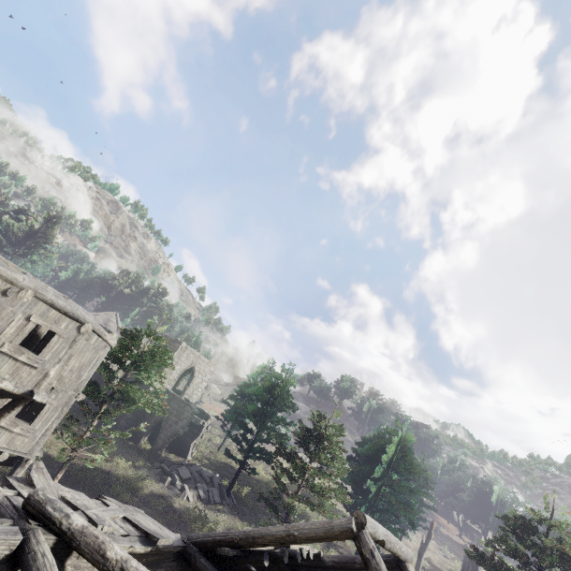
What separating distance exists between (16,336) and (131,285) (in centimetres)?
5874

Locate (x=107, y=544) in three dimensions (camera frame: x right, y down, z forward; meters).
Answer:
(-3.65, 5.31, 6.11)

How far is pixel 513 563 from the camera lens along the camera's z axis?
6310cm

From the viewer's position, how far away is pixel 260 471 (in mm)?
33688

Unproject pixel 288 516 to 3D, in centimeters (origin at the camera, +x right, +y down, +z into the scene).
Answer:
(19, 1341, 1737)

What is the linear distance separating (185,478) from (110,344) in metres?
14.0

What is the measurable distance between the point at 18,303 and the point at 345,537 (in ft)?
40.0

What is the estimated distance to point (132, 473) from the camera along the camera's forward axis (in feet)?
69.1

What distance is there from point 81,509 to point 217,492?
18310mm

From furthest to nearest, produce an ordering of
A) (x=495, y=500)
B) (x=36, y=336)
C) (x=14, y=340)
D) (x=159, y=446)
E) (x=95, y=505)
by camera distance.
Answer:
(x=495, y=500)
(x=159, y=446)
(x=36, y=336)
(x=14, y=340)
(x=95, y=505)

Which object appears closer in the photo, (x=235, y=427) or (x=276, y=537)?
(x=276, y=537)

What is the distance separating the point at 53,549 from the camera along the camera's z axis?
6003mm

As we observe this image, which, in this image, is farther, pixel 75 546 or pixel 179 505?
pixel 179 505

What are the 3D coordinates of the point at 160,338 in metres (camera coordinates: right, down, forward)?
(-7.74, 3.32, 18.52)

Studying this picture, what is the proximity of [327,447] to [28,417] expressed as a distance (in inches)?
610

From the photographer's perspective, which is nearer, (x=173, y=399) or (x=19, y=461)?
(x=19, y=461)

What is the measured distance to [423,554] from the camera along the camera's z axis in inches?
1136

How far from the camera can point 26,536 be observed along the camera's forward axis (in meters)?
5.67

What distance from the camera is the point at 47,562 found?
17.2 feet

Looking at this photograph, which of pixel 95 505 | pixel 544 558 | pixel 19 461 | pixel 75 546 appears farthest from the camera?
pixel 544 558

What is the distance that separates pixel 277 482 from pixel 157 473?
10.3 metres

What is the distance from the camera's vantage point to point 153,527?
8.82m

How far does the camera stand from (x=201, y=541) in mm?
8749
